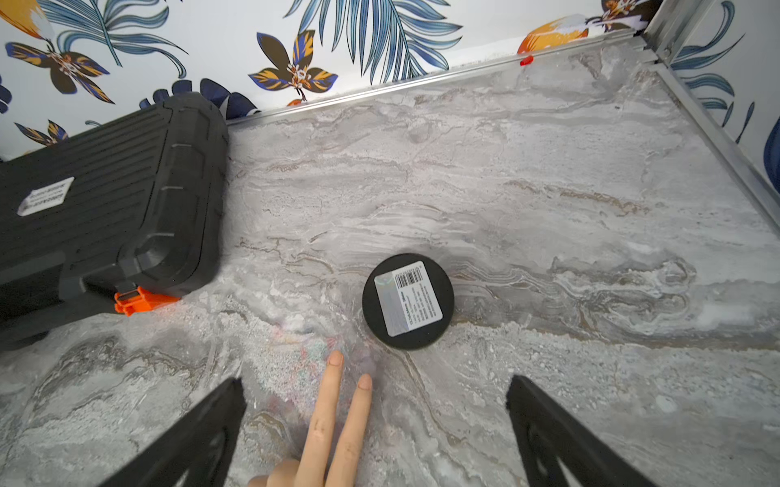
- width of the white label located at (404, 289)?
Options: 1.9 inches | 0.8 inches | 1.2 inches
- 1.9 inches
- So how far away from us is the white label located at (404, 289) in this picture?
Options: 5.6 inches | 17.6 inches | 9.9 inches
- 9.9 inches
